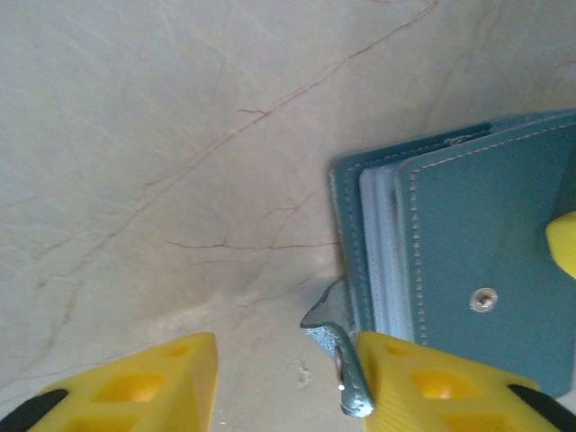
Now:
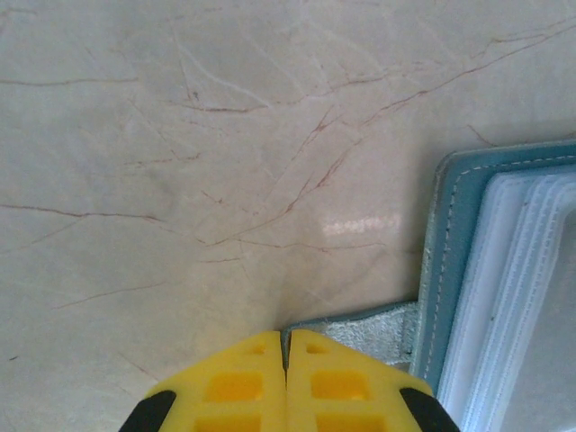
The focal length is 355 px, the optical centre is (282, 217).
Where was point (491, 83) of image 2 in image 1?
[165, 210]
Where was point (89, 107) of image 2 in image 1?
out of view
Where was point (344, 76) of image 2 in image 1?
[40, 248]
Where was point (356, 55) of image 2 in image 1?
[42, 231]
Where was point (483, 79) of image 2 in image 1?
[157, 210]
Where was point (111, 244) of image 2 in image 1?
out of view
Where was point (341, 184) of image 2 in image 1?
[84, 315]
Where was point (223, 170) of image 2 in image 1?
out of view
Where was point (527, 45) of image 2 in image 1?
[178, 177]
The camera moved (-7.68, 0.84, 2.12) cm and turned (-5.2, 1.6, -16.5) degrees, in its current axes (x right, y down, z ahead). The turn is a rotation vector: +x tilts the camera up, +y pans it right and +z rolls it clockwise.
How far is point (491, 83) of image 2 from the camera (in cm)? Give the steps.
In image 1: (165, 210)
Lens distortion: small
Without the rotation = (165, 210) rotated by (5.2, -1.6, 16.5) degrees = (164, 143)
Parallax in x = 164 - 491 = -327 px
Pixels from centre = 164 - 282 = -118 px
Depth = (focal length · move right - pixels from centre · move ahead) / parallax = (355 · (-7.68) - (-118) · 2.12) / (-327) = (-2726.4 - (-250.16)) / (-327) = -2476.24 / (-327) = 7.6 cm
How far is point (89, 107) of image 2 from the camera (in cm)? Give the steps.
In image 1: out of view, so can't triangulate
Depth by eye ≈ 6.2 cm
